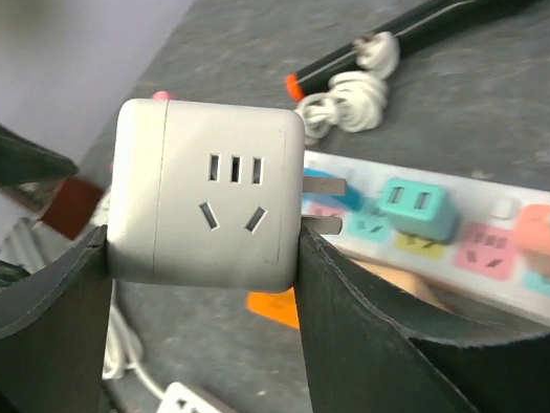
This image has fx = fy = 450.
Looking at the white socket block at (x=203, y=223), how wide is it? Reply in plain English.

Roughly 0.056 m.

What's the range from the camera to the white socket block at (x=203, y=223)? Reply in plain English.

It's about 0.131 m away.

